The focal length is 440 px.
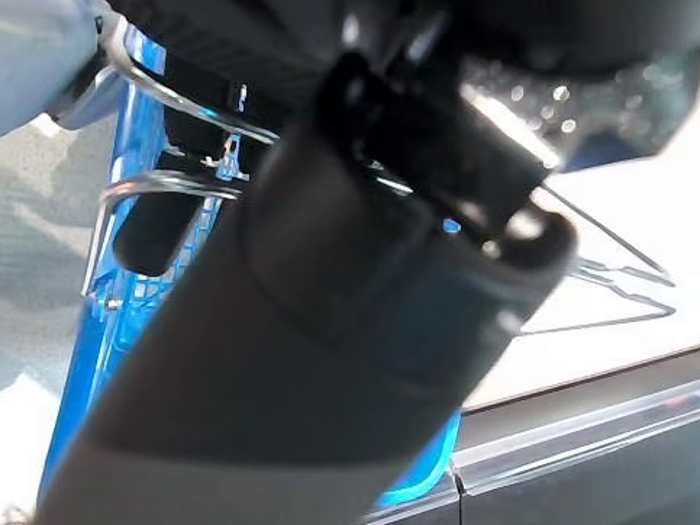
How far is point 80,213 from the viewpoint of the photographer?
43.1 cm

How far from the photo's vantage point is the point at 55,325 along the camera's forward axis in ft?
1.462

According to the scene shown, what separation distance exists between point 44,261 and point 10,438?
19.0 centimetres

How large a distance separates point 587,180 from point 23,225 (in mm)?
649

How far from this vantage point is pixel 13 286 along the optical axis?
0.429m

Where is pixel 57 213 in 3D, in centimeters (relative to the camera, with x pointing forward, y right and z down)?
(42.6, -27.8, -4.6)

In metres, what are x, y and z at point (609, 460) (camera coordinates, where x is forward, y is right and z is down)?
(0.523, 0.317, 0.242)

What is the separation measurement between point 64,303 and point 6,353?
73 millimetres

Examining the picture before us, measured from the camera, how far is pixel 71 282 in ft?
1.448

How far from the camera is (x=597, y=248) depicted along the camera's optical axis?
0.607 metres

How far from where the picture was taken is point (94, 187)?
428mm

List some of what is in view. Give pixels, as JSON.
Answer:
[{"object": "thin metal handle", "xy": [173, 184]}, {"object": "blue mesh wall", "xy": [100, 328]}]

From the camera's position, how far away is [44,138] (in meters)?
0.412

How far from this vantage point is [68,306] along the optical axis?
445 millimetres
